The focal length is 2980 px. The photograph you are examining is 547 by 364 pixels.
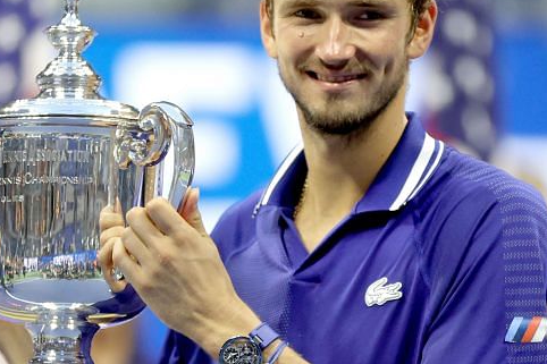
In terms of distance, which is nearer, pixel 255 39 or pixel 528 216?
pixel 528 216

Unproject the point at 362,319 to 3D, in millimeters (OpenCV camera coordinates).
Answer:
(107, 164, 3568)

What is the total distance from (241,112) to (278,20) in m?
7.58

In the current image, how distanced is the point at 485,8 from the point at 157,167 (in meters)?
6.13

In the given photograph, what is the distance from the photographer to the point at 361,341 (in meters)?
3.54

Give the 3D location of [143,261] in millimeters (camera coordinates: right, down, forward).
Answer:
(-144, 88, 3302)

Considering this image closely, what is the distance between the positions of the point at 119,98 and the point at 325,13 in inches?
301

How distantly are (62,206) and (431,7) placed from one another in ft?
1.76

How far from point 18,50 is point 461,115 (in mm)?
1437

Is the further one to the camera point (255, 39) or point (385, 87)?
point (255, 39)

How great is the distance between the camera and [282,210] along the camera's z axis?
3996 mm

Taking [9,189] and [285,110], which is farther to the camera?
[285,110]

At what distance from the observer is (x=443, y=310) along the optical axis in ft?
11.5

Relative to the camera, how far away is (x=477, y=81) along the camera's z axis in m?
9.61

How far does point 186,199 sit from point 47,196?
0.30 metres

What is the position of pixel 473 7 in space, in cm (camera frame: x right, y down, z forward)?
(65, -57, 971)

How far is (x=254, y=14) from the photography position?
614 inches

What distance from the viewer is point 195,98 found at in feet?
37.0

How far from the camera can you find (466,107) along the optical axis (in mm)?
9552

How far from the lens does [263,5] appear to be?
12.7ft

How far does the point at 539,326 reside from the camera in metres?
3.50
